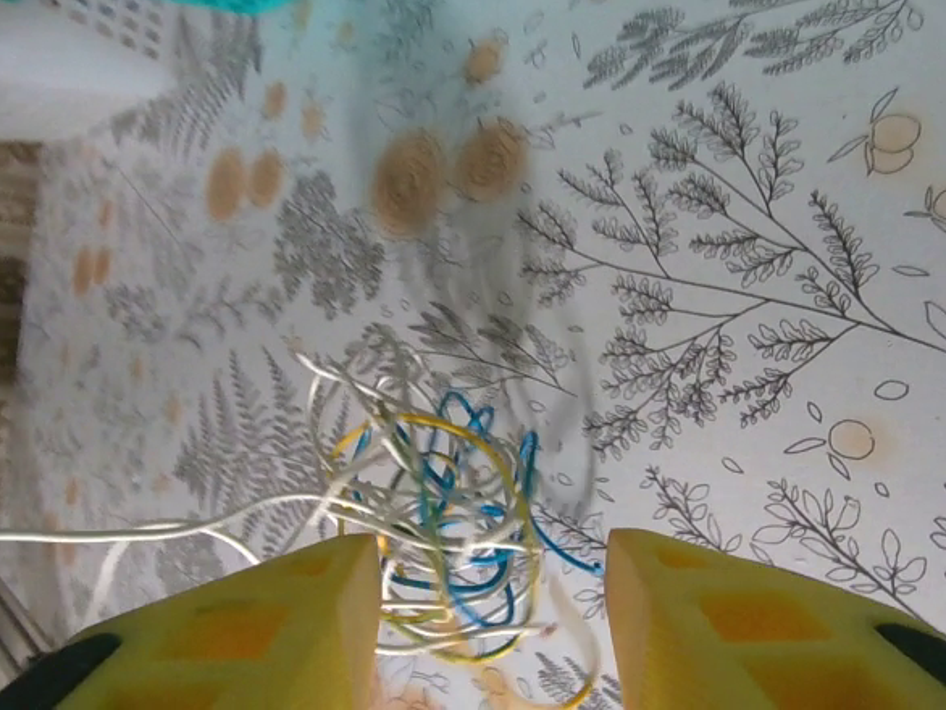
Q: If the white basket near x=58, y=60 were pushed to the left in the image, would it end up nearer the photo's centre?
A: No.
Q: Which side of centre, right or left, is the only one the part of the white basket near x=58, y=60 is absent from?
A: Right.
